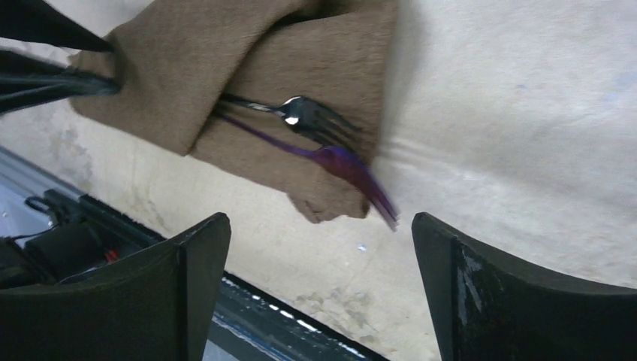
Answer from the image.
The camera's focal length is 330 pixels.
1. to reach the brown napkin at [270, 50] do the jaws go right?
No.
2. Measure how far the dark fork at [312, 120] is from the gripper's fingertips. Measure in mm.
Distance is 60mm.
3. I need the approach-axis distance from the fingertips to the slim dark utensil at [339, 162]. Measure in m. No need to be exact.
Something like 0.05m.
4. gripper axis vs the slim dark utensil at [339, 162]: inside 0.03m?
Yes.
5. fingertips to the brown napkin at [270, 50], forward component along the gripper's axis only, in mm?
About 85mm.
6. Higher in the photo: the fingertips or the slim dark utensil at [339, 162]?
In the photo, the slim dark utensil at [339, 162] appears higher than the fingertips.
